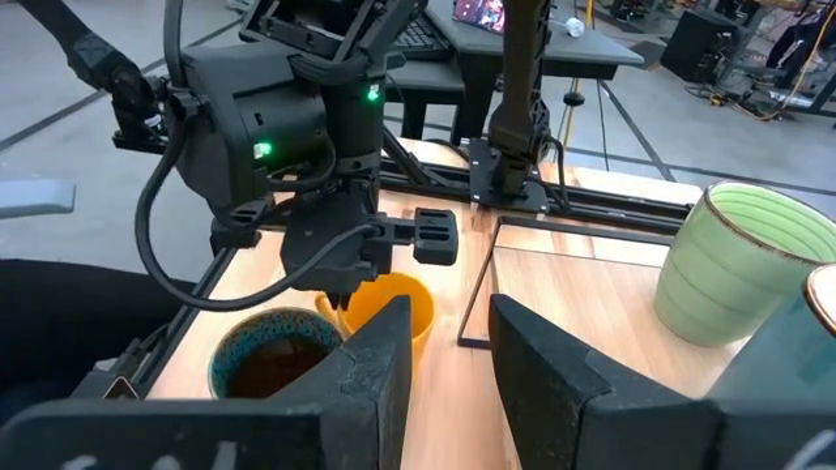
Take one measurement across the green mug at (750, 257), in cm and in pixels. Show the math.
Actual span ≈ 12.3 cm
Opposite edges: (698, 344), (787, 196)
Apparent span = √((787 − 698)² + (344 − 196)²) = 173 px
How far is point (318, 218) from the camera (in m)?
0.268
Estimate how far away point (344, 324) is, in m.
0.378
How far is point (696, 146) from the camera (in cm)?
296.1
